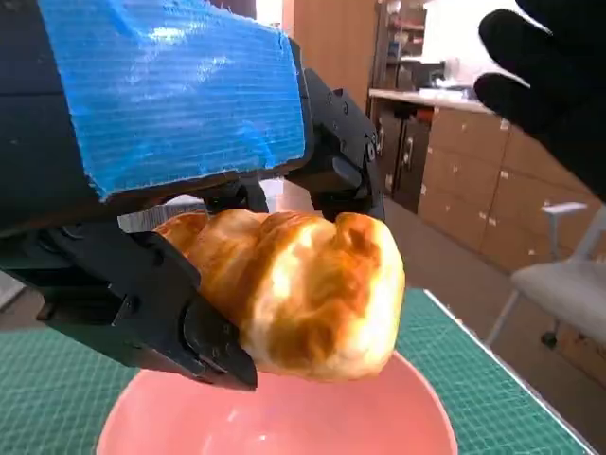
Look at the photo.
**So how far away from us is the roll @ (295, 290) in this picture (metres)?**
0.121 metres

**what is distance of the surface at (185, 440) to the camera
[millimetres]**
254 millimetres

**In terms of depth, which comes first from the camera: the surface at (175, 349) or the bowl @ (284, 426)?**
The surface at (175, 349)

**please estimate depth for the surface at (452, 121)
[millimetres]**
2459 millimetres

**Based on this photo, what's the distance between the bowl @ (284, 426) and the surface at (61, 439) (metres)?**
0.180 metres

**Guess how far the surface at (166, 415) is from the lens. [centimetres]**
24.5 centimetres

